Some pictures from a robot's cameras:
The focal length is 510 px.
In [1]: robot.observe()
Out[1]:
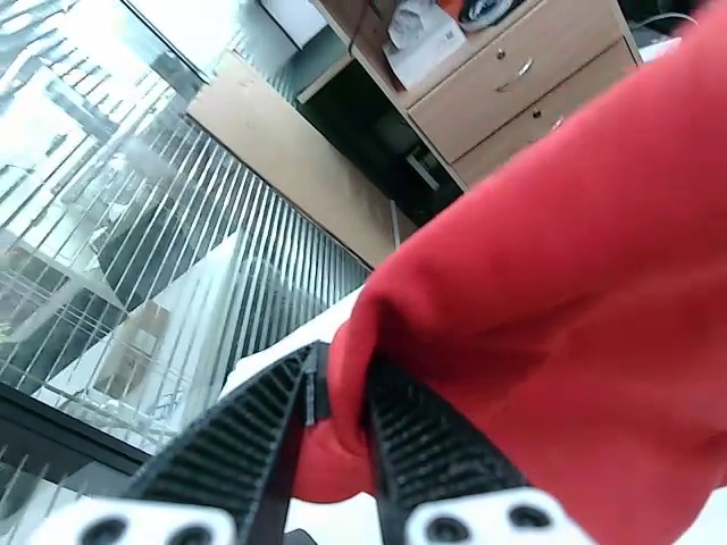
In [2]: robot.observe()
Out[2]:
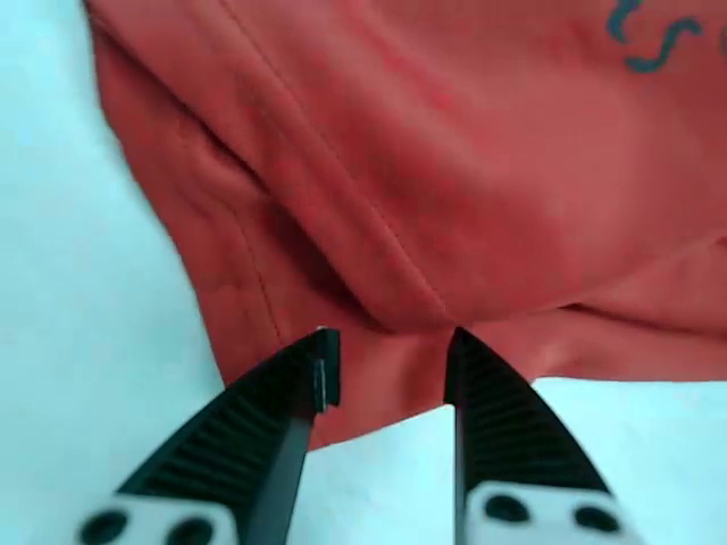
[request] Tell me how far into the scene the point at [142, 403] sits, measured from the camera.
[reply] 16.8 cm.
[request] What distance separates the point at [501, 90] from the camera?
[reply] 13.0 cm.
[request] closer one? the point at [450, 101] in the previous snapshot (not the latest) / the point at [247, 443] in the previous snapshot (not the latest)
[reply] The point at [247, 443] in the previous snapshot (not the latest).
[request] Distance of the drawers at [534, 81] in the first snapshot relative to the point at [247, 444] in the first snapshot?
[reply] 166.1 cm.
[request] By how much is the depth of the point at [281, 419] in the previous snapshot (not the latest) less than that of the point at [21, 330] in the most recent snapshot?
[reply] 6.1 cm.
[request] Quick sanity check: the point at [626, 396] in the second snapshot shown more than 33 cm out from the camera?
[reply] No.
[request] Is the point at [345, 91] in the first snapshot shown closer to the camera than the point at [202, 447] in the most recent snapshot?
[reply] No.
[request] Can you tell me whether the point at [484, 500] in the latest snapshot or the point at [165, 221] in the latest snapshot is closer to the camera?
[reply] The point at [484, 500] in the latest snapshot.
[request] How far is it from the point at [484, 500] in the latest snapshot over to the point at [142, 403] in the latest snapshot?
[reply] 12.9 cm.
